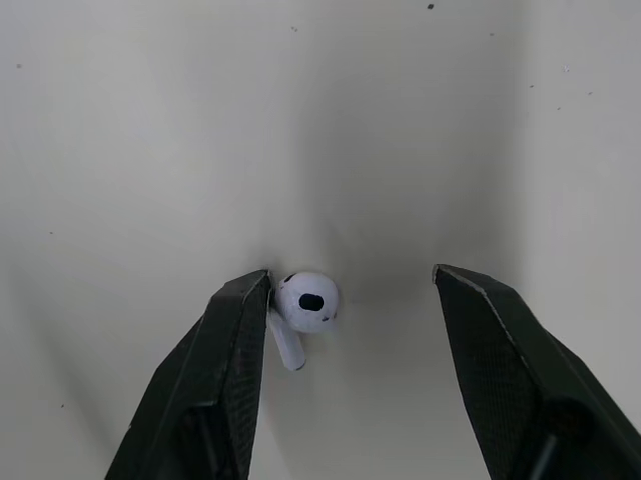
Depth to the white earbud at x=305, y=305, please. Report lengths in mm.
97

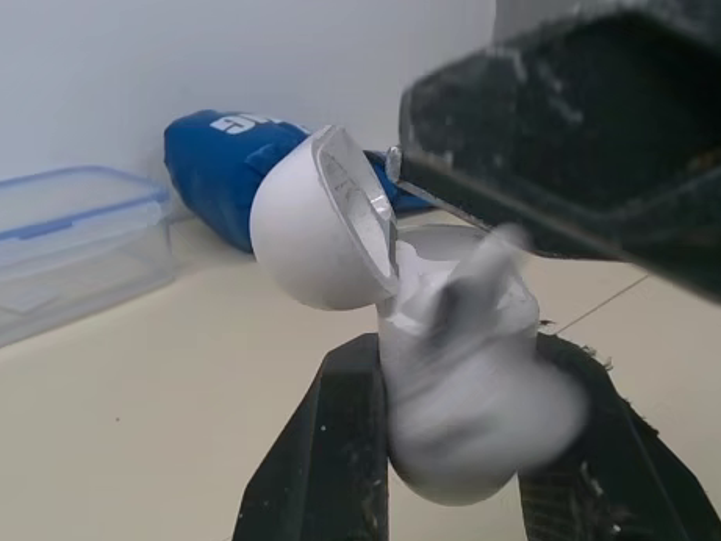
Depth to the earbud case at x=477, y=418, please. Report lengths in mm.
65

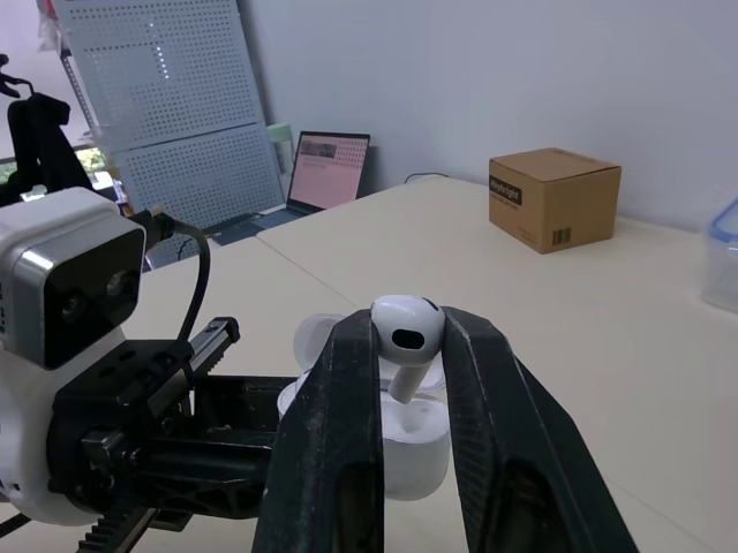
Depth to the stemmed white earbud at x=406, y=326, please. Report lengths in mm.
91

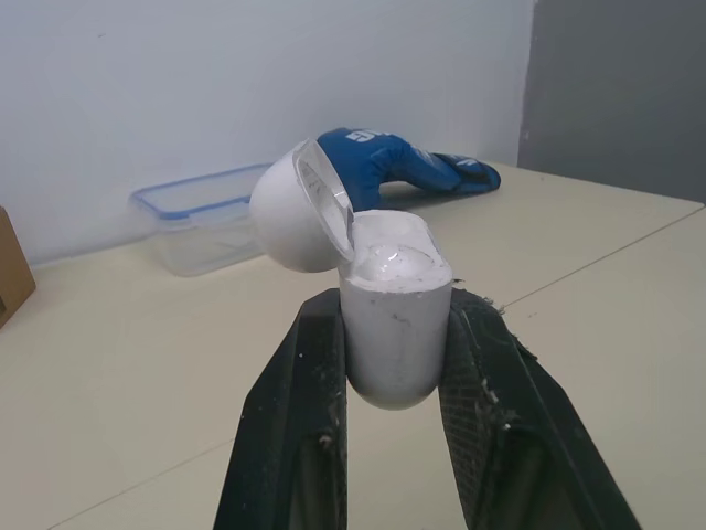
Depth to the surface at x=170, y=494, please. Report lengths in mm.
226

